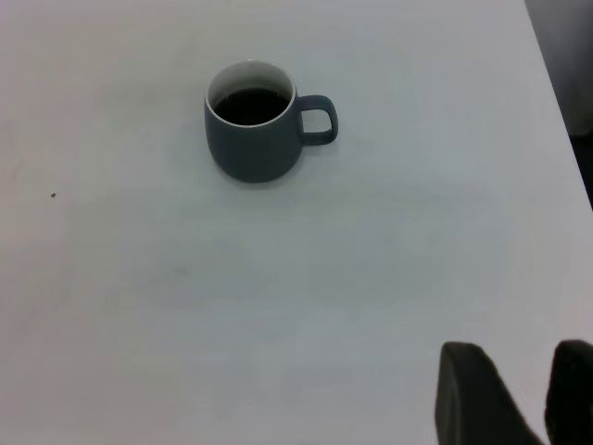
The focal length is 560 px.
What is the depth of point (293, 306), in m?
0.500
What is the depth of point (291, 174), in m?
0.569
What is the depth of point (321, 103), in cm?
57.3
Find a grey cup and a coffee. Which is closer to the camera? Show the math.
Grey cup: at (254, 127), depth ≈ 49.4 cm
Coffee: at (250, 104), depth ≈ 56.9 cm
Compare the depths: 49.4 < 56.9
Answer: grey cup
